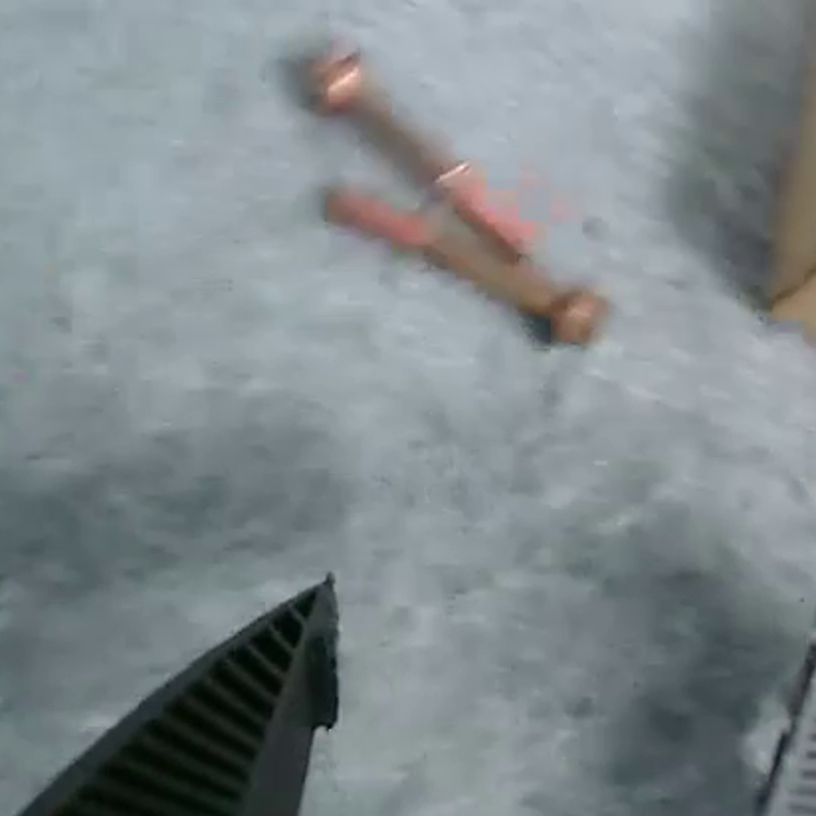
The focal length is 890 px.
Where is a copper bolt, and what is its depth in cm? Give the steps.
Position in the image: (575, 311)
Edge pixels: (325, 204), (597, 326)
Size in pixels = sqrt((597 - 325)**2 + (326 - 204)**2) = 298 px
Actual size ~ 7.5 cm
Depth = focal length * actual size / size in pixels = 890 * 7.5 / 298 = 22.4 cm
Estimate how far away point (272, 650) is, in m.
0.111
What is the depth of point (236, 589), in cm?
19.1
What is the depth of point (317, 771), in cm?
18.2
